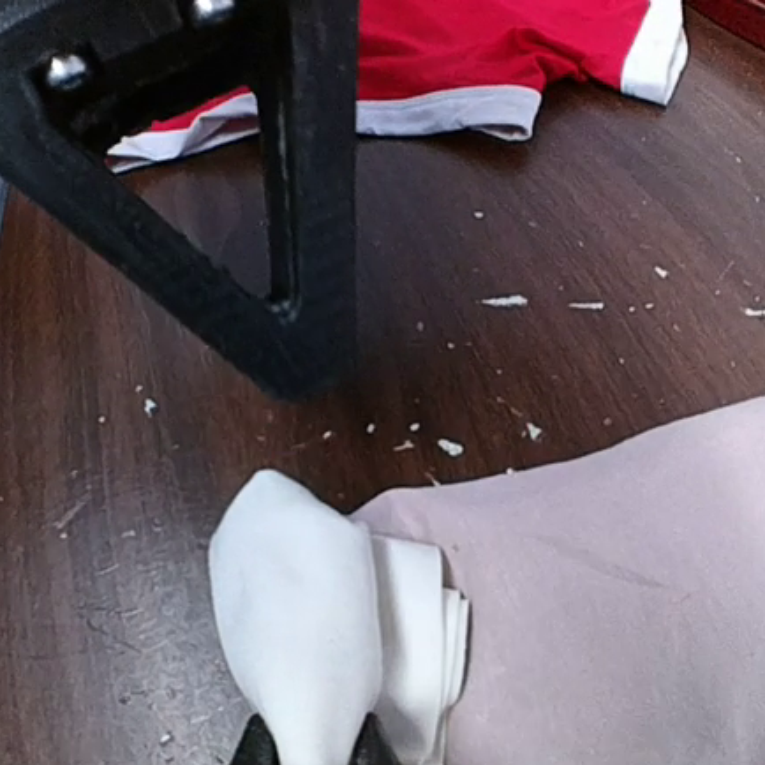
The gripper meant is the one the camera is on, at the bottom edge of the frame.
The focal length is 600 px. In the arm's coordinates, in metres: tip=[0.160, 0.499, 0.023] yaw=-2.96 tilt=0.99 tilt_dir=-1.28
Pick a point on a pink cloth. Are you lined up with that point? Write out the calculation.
Pink cloth: at (661, 582)
Spot straight below the gripper: (317, 740)
Error right in the picture ≈ 0.069 m
Error up in the picture ≈ 0.023 m
Picture right, in the arm's axes = (cos(yaw), sin(yaw)) = (cos(-2.96), sin(-2.96)) = (-0.984, -0.181)
Picture up, in the arm's axes = (-sin(yaw), cos(yaw)) = (0.181, -0.984)
Move = error right × picture right + error up × picture up = 0.069 × (-0.984, -0.181) + 0.023 × (0.181, -0.984) = (-0.064, -0.035) m
New position = tip + move = (0.160, 0.499) + (-0.064, -0.035) = (0.096, 0.464) m
Length of the move = √((-0.064)² + (-0.035)²) = 0.073 m
Lined up (within 0.02 m)? 0.073 ≥ 0.02, so no
